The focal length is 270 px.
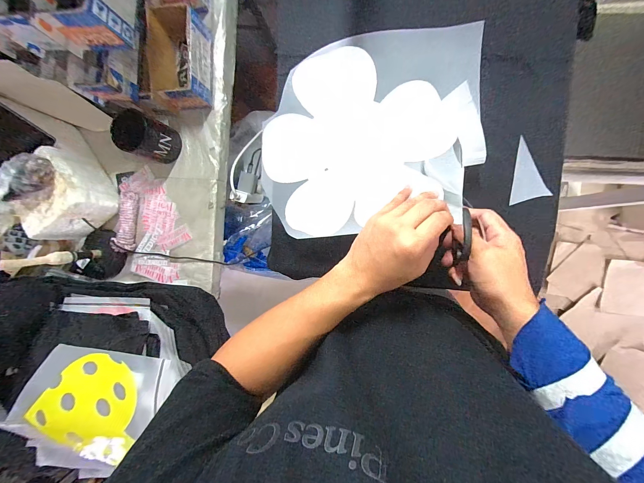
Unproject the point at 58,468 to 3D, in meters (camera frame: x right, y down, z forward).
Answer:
(-0.597, 0.512, 0.615)

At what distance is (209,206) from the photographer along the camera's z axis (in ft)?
1.930

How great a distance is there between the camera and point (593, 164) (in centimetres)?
43.9

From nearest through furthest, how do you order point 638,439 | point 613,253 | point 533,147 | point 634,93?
point 638,439 < point 533,147 < point 634,93 < point 613,253

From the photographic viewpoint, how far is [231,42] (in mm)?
596

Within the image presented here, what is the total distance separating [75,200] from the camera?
0.534m

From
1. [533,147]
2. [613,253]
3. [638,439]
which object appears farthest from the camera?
[613,253]

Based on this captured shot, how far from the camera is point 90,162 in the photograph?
0.628 m

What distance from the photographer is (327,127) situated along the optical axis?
0.411 meters

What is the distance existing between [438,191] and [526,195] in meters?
0.128

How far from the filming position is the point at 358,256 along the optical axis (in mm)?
313

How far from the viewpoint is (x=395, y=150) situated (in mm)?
392

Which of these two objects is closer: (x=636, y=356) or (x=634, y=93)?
(x=634, y=93)

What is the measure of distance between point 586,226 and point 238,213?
1355mm

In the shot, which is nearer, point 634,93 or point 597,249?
point 634,93

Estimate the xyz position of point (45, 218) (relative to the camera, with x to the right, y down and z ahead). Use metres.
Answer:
(-0.552, -0.047, 0.542)

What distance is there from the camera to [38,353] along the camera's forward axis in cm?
58.9

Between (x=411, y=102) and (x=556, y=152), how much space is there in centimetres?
20.1

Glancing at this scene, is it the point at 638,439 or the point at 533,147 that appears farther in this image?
the point at 533,147

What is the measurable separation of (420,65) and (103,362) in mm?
753

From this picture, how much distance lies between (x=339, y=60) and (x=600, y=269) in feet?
4.522

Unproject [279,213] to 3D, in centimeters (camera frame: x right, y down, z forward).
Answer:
(-6.7, -4.5, 42.9)

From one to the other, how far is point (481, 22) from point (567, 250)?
1176 millimetres
